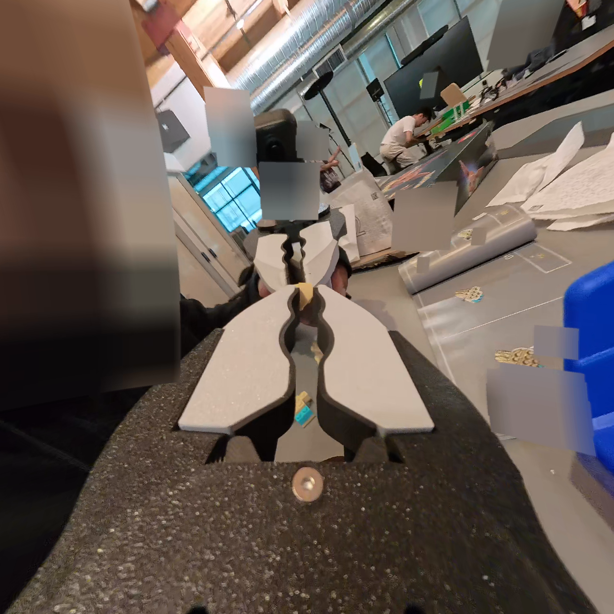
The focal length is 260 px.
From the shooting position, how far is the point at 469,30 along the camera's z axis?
4459 mm

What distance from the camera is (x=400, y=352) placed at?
0.284 feet

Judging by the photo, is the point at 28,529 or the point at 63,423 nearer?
the point at 28,529

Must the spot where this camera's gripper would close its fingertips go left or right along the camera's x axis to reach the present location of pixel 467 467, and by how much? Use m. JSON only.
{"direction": "right", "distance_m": 0.036}

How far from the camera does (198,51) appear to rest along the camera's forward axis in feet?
10.284

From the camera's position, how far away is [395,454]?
0.060m

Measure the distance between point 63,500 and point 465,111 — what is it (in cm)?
415.2

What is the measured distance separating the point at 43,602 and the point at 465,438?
3.25 inches

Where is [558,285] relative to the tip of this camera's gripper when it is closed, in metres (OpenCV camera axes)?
(0.196, -0.007, 0.057)

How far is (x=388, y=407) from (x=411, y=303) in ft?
0.855

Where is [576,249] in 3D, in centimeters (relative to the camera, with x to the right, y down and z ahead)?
(23.1, -4.9, 22.1)

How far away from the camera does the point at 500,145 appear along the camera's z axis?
60.6cm

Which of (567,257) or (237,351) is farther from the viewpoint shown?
(567,257)

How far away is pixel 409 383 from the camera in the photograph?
0.076m

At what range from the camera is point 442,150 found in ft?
1.826

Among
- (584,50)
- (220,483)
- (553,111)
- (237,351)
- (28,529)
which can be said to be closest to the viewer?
(220,483)

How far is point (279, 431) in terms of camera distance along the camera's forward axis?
7.5 cm

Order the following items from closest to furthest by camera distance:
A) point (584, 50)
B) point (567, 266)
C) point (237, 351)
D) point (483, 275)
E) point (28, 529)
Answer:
point (237, 351), point (28, 529), point (567, 266), point (483, 275), point (584, 50)

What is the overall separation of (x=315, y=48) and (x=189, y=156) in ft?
8.914

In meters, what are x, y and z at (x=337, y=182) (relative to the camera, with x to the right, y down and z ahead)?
(0.503, -2.045, 4.241)

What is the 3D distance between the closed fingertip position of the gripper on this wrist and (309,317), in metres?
0.107

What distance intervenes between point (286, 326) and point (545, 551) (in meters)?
0.081

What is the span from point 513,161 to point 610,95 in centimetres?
18.4

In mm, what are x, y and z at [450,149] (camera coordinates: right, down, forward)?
(284, -312, 510)

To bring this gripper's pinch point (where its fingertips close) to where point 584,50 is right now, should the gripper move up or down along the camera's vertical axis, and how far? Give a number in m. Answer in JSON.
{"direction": "up", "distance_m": 1.716}

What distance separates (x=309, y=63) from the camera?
439.4 cm

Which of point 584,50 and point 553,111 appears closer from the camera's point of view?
point 553,111
